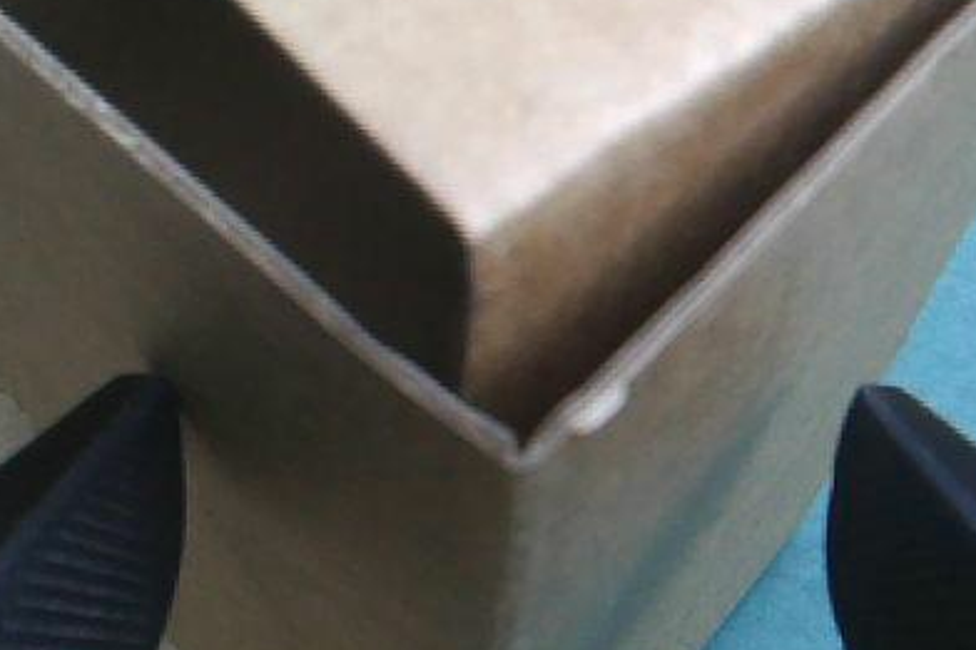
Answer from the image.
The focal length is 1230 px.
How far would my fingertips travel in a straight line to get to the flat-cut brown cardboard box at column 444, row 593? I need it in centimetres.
2.2 centimetres
